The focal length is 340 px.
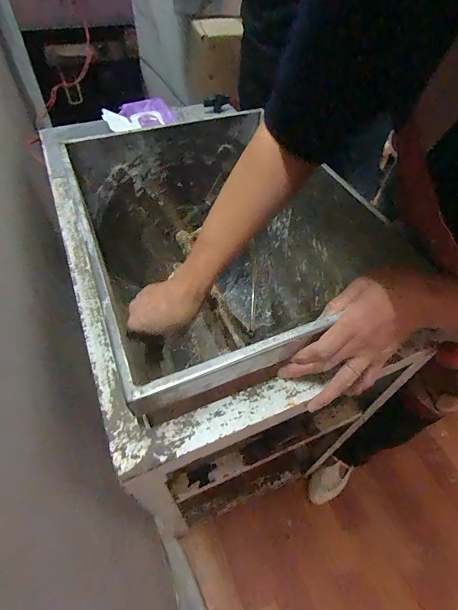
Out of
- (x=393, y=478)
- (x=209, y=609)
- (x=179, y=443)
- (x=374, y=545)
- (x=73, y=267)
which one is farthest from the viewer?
(x=393, y=478)

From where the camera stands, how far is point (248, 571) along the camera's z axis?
926 mm

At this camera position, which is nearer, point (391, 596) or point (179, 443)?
point (179, 443)

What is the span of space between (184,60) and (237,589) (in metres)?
1.651

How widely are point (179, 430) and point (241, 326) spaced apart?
0.313 meters

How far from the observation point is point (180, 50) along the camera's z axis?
1.187m

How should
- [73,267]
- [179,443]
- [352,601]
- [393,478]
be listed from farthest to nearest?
[393,478] → [352,601] → [73,267] → [179,443]

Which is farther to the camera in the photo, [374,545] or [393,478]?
[393,478]

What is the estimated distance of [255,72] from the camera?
810 mm

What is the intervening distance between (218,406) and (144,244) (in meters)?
0.502

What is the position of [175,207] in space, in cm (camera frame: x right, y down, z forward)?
(-11.4, -20.8, 73.6)

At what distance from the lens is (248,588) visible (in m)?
0.900

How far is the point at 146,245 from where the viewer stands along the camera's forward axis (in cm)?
76.8

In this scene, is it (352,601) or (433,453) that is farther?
(433,453)

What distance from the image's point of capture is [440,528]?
1045 mm

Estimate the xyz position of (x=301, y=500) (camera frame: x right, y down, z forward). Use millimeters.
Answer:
(224, 609, 1069)

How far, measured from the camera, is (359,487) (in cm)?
112.8

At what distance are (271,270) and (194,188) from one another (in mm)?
251

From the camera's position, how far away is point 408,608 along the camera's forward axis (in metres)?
0.930

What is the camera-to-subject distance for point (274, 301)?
80.0cm

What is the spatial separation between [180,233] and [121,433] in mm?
527

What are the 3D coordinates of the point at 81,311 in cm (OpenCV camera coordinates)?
(-18.4, 0.8, 42.8)

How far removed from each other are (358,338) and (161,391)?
19.6 centimetres
